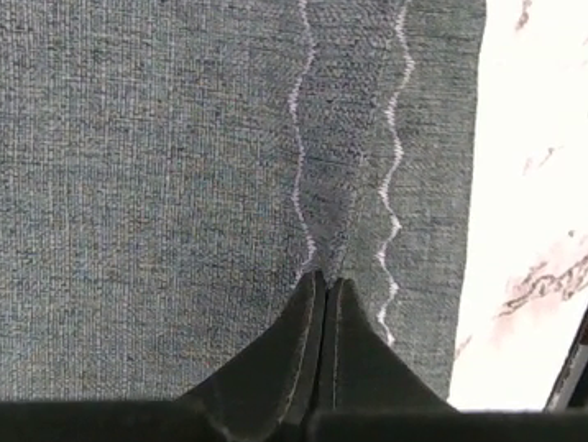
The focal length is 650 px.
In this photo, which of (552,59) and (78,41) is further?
(552,59)

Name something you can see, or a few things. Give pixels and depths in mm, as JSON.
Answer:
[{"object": "napkin", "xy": [76, 56], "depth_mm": 159}]

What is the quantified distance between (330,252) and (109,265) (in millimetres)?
61

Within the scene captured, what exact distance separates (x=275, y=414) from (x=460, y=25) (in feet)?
0.431

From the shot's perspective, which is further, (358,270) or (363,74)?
(358,270)

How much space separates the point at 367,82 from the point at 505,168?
0.052 m

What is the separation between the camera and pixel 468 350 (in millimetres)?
208

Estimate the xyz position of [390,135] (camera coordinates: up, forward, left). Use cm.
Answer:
(2.4, 17.7, -2.7)

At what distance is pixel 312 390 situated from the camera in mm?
85

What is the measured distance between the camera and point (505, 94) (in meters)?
0.181

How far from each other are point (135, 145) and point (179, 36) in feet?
0.097

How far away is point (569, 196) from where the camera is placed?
0.196m

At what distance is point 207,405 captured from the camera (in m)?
0.079

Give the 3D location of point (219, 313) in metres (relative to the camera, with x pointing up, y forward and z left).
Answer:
(-0.026, 0.188, 0.021)

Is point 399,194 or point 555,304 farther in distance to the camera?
point 555,304

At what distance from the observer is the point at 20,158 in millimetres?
165

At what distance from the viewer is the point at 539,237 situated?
0.199 metres

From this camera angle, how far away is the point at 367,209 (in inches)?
7.20
